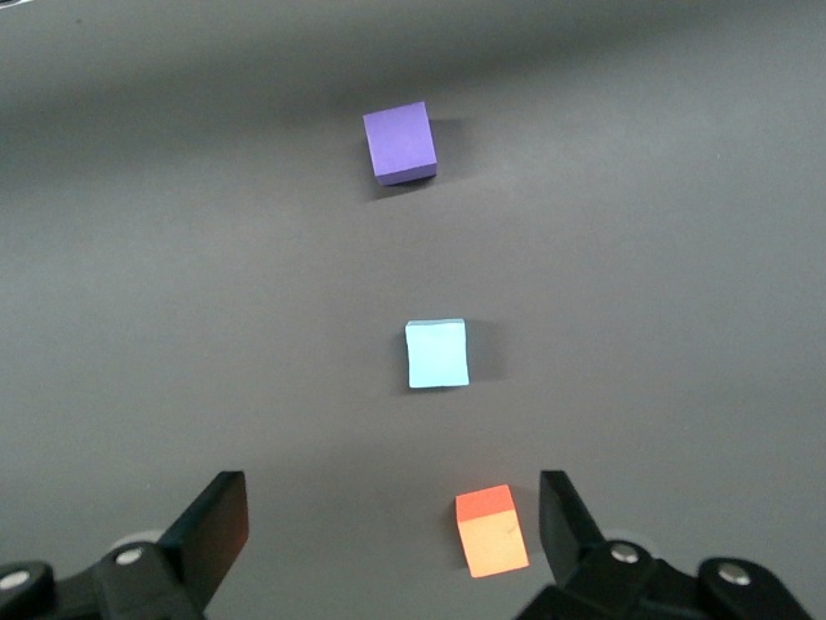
the orange block at column 493, row 530 distance to camera: 507 mm
range to the blue block at column 436, row 353: 498 mm
the purple block at column 399, row 142 observed depth: 483 mm
width across the orange block at column 493, row 530: 63 mm
the blue block at column 436, row 353 grip opening: 59 mm
